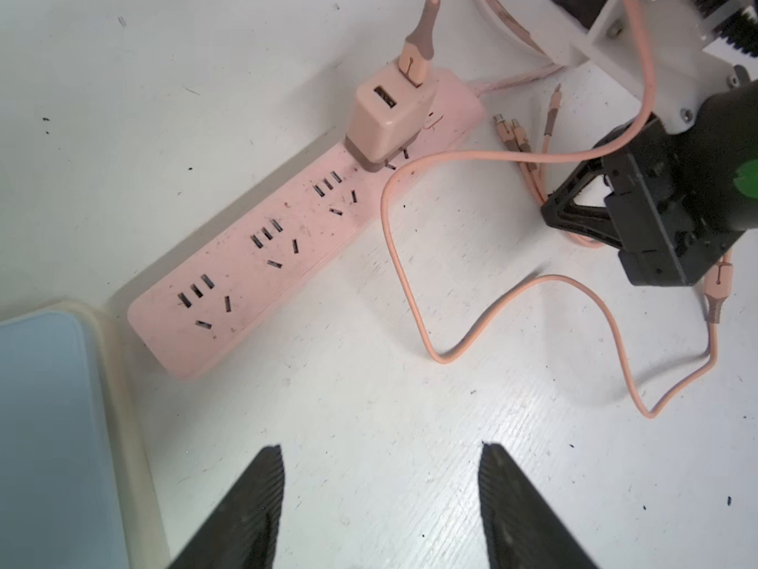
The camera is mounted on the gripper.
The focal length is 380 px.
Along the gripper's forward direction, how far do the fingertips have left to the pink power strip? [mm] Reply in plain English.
That'd be 89 mm.
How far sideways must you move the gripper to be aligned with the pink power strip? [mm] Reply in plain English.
Around 84 mm to the left.
